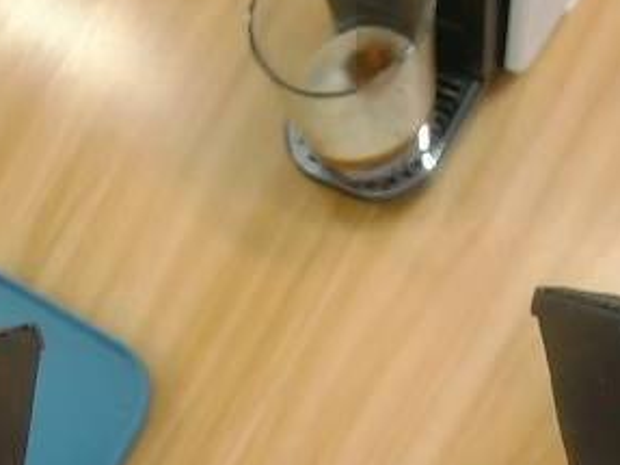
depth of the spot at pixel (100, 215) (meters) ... 0.39
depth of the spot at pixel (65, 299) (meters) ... 0.38
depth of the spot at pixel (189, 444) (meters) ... 0.33
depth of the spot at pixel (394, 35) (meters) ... 0.31
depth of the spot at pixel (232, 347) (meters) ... 0.34
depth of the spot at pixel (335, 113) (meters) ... 0.27
